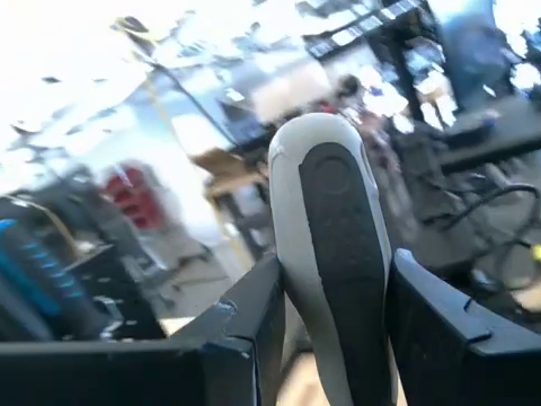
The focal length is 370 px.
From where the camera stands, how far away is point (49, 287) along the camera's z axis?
0.316 m

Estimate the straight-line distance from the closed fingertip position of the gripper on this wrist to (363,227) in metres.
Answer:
0.023

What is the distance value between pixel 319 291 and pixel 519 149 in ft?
3.268

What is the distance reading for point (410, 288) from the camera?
0.258 feet

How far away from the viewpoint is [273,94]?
2.042 metres

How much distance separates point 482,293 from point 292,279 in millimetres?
360

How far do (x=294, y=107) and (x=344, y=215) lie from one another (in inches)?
78.85

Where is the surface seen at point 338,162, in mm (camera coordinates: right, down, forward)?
(17, -10, 90)

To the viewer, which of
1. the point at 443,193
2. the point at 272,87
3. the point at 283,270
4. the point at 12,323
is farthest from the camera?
the point at 272,87

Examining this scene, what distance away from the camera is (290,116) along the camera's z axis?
2.110m

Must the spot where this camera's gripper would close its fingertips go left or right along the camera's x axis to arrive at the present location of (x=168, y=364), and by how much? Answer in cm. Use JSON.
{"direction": "left", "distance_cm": 3.1}

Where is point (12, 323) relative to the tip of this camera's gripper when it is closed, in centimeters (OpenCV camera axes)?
(-21.9, 7.2, 19.2)

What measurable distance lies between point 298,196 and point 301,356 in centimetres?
76.7

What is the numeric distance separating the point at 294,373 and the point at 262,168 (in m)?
1.857

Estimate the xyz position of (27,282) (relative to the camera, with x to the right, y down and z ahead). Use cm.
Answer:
(-19.2, 6.3, 30.9)

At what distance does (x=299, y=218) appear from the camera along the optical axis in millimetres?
91

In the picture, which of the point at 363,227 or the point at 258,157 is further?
the point at 258,157

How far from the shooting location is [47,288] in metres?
0.315

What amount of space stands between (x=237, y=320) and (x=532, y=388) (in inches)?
1.77

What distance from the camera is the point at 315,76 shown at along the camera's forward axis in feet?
6.266

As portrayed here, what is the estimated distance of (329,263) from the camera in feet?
0.294

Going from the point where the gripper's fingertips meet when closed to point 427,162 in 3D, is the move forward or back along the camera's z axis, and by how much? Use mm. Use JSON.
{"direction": "forward", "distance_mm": 405}

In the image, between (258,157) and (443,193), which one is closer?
(443,193)

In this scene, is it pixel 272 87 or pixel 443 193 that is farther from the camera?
pixel 272 87

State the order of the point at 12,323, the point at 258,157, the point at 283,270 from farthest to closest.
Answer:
the point at 258,157
the point at 12,323
the point at 283,270

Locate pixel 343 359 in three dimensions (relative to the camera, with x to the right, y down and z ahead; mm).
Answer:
(18, 39, 90)

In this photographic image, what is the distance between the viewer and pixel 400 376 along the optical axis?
89 millimetres
